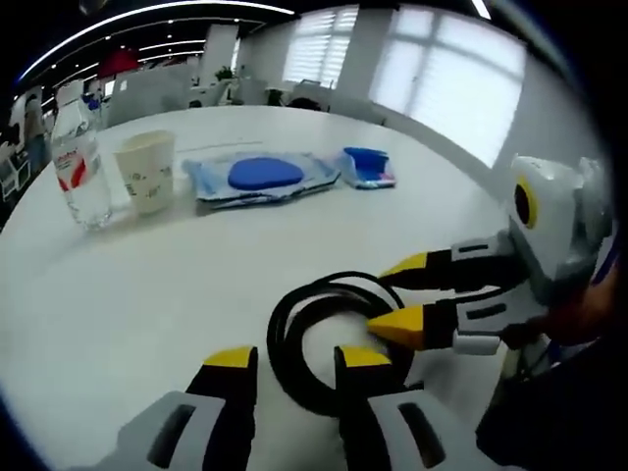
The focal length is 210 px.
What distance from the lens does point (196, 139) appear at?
375 mm

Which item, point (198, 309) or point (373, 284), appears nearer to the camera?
point (198, 309)

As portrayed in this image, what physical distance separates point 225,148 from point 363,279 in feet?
1.14

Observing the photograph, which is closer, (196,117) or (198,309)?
(198,309)

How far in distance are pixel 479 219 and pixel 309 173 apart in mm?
473

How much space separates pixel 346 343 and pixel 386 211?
8.50 inches

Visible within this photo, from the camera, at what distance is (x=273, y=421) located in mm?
96

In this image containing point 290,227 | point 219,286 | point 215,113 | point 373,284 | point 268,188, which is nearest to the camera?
point 219,286

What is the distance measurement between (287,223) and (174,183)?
0.18 meters

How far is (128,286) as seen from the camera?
131 mm

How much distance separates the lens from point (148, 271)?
0.15m

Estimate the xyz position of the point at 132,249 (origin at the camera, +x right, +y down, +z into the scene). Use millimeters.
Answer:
(-174, 0, 157)

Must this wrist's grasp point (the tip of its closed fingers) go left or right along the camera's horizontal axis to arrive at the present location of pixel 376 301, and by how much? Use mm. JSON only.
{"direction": "right", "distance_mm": 62}

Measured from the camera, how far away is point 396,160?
20.70 inches

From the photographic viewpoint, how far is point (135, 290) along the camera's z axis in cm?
13.1

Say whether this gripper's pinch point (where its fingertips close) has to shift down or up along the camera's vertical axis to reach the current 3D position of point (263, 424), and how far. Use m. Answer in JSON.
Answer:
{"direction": "down", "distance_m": 0.058}

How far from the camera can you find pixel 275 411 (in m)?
0.10

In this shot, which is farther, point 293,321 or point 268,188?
point 268,188

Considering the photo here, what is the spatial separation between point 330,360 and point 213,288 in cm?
10.5

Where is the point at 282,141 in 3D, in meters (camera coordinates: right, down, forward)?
(-0.053, -0.243, 0.423)

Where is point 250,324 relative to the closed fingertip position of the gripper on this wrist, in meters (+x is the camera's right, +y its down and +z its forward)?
(-0.037, 0.004, 0.017)

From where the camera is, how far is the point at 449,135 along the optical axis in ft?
5.31

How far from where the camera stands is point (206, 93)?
1.80 meters

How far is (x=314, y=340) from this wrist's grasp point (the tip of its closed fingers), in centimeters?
2.6

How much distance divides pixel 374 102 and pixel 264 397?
10.627 ft

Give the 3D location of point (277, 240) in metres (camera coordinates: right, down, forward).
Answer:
(-0.028, -0.009, 0.205)

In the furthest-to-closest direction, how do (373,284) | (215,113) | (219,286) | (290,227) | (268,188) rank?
(215,113) → (268,188) → (290,227) → (373,284) → (219,286)
